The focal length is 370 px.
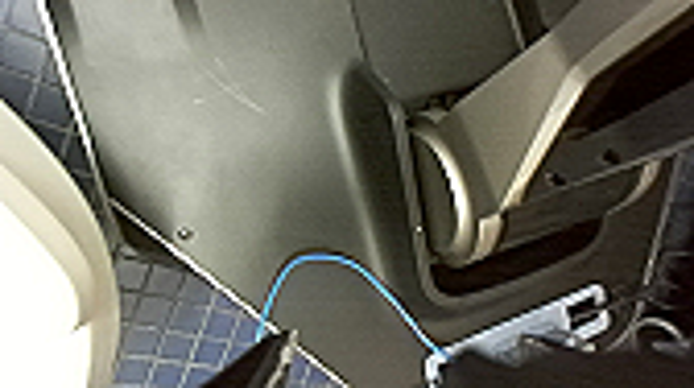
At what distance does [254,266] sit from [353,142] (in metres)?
0.13

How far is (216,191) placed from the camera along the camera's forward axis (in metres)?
0.29

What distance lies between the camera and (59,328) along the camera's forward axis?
16.9 centimetres

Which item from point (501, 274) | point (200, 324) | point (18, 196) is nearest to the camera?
point (18, 196)

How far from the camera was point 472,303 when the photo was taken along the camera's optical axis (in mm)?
330

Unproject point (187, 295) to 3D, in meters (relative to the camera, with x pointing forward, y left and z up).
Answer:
(0.558, 0.232, -0.138)

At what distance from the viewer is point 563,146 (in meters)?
0.21

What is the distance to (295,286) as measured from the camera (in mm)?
312

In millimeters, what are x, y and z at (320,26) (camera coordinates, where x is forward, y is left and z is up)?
(309, 18, 148)

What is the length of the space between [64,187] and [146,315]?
441mm

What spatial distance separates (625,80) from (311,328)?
275 millimetres

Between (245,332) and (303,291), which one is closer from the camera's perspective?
(303,291)

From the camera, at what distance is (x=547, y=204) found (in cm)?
26.4

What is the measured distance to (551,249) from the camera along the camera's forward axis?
370 mm

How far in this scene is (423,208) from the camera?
0.996 ft

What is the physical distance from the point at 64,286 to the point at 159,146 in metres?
0.14

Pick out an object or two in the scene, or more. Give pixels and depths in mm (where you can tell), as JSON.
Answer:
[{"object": "blue cable", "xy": [311, 257]}, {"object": "dark tiled floor", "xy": [171, 332], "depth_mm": 562}]

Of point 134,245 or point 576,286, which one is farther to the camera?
point 576,286
